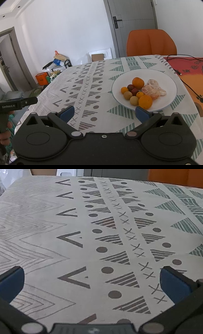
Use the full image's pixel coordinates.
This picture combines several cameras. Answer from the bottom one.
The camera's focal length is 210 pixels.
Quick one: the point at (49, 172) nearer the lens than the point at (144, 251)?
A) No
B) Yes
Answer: A) No
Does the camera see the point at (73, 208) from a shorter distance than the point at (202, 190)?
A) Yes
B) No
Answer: A) Yes
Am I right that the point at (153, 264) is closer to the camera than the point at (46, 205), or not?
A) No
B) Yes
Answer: B) Yes
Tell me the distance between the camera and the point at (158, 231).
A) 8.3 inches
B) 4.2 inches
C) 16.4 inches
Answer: C) 16.4 inches
